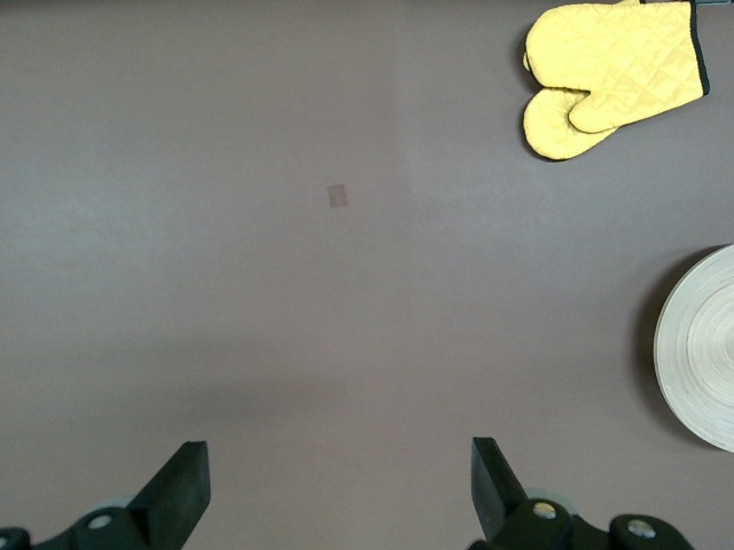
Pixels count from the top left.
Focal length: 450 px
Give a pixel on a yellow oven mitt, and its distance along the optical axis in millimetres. (609, 73), 580 millimeters
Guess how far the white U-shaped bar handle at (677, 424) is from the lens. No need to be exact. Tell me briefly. I can't spot any white U-shaped bar handle.
